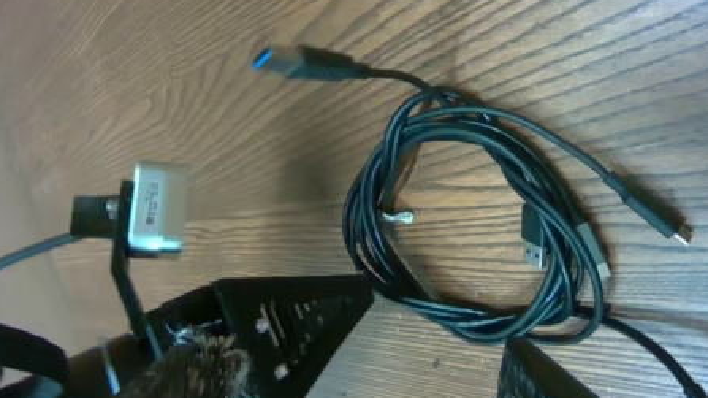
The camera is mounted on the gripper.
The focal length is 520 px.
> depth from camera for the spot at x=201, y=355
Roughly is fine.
8 centimeters
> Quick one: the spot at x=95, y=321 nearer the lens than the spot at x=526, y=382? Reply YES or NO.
NO
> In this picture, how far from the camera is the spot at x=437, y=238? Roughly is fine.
30 centimeters
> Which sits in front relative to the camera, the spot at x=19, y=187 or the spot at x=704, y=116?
the spot at x=704, y=116
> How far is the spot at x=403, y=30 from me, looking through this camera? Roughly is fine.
27 centimeters
